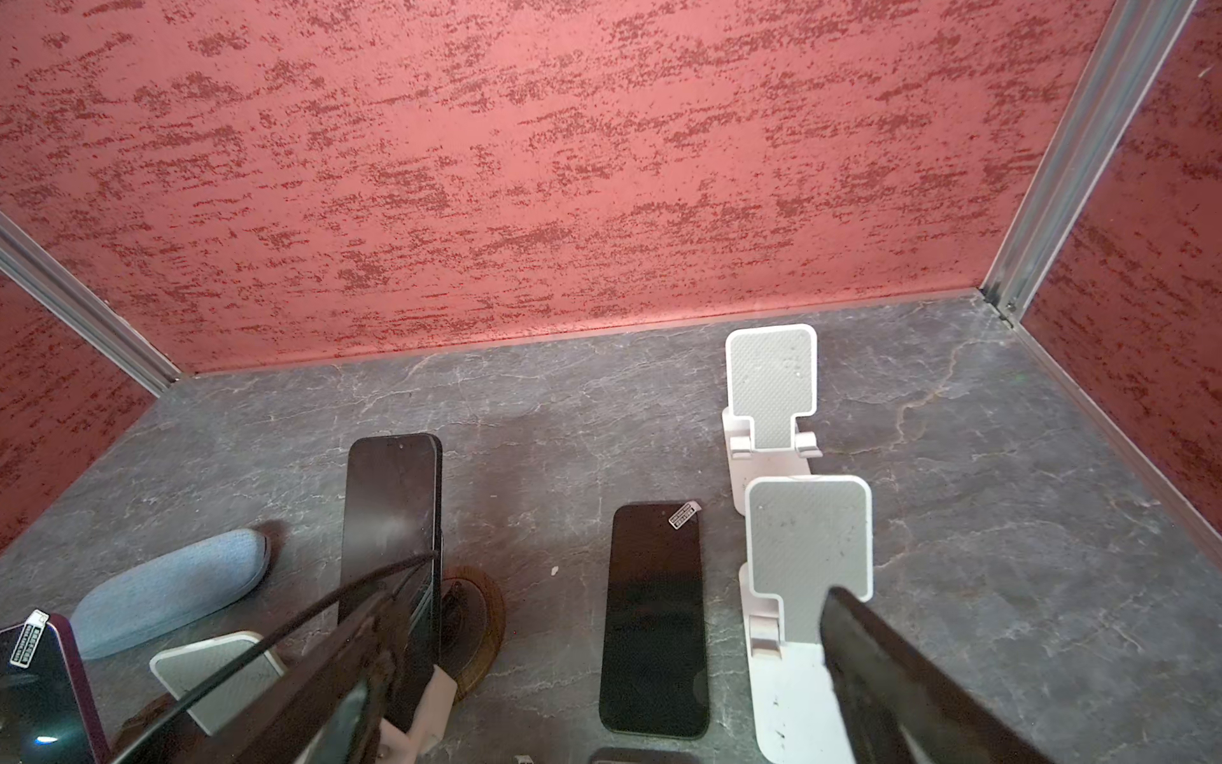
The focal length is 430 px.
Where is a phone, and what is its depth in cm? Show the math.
Location: (655, 664)
Opposite edges: (606, 621), (704, 621)
Apparent span = 704 - 606 = 98 px
Actual span ~ 7.1 cm
Distance from the camera = focal length * actual span / apparent span = 430 * 7.1 / 98 = 31.2 cm
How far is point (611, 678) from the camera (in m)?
0.293
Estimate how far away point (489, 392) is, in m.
0.517
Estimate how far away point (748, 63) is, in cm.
37.8
